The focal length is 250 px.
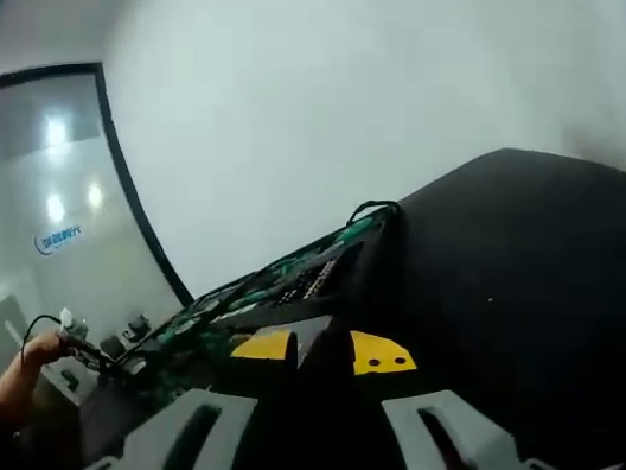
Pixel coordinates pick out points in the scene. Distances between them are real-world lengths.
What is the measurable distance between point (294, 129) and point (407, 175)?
29.2 cm

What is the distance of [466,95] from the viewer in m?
0.39

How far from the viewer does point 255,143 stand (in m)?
0.63

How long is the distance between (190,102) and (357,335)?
85.4cm

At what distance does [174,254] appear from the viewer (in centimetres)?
97.6

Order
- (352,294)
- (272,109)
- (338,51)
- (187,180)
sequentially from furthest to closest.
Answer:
(187,180) → (272,109) → (338,51) → (352,294)

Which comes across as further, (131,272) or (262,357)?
(131,272)

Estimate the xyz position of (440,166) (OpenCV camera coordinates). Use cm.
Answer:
(27.7, -14.6, 48.0)

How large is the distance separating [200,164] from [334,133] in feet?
1.51

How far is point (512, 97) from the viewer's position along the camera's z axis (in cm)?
34.7

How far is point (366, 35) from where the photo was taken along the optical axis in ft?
1.38

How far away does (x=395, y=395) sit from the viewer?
2.51 inches

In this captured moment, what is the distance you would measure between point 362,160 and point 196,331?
47.4 centimetres

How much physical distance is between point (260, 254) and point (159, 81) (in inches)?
30.69

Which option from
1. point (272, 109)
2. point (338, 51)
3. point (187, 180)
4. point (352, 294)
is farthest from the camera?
point (187, 180)

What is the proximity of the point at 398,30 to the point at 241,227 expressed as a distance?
0.69m

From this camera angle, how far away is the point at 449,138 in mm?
447

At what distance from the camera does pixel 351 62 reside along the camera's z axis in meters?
0.46

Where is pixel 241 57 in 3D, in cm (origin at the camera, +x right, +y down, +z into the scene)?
(-21.0, -49.1, 55.2)

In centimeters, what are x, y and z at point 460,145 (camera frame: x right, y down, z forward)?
(31.5, -18.8, 44.3)

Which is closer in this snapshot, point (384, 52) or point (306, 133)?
point (384, 52)

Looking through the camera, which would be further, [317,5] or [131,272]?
[131,272]

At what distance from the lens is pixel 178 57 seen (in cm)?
62.8
